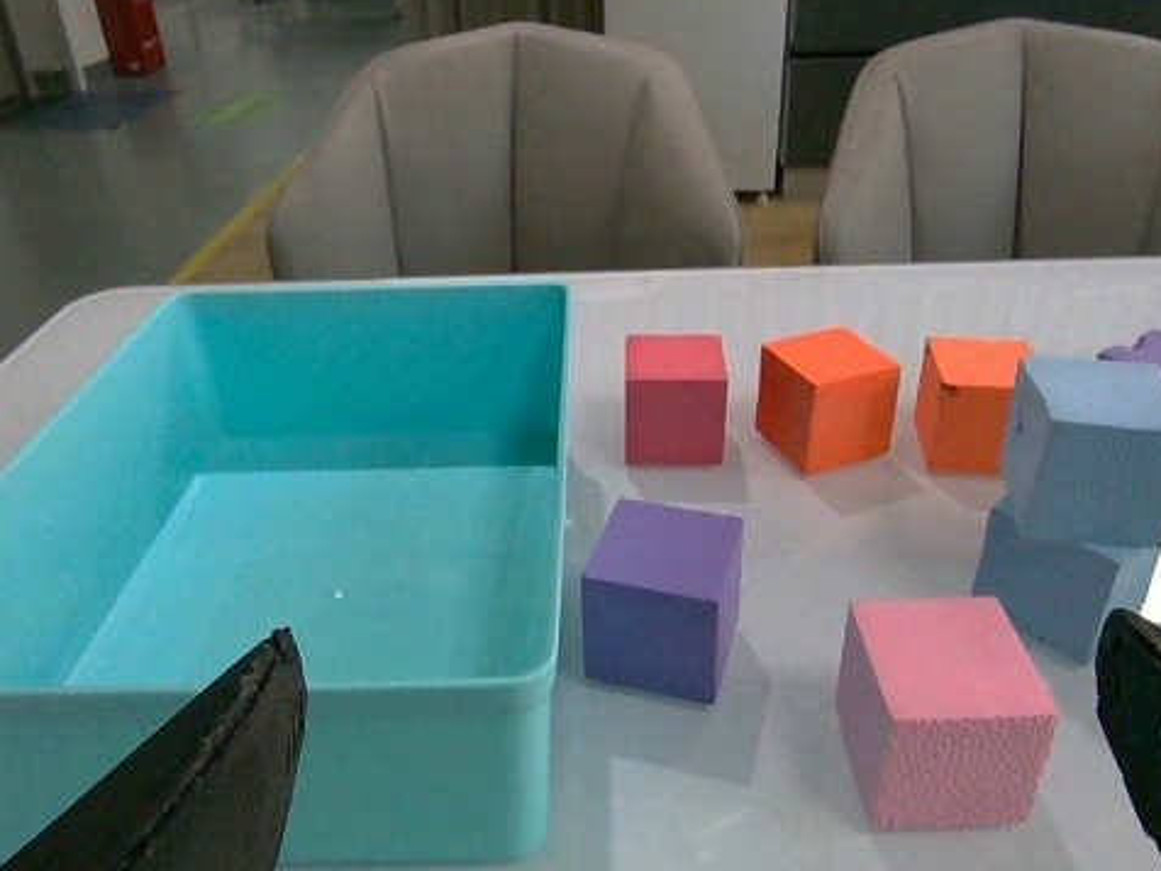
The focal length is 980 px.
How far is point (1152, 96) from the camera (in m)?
1.005
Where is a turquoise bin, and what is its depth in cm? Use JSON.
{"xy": [196, 659], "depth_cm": 45.0}
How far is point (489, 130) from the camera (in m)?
1.042
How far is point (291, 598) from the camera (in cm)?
48.6
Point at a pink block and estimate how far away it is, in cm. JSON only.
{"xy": [945, 711], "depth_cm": 33.4}
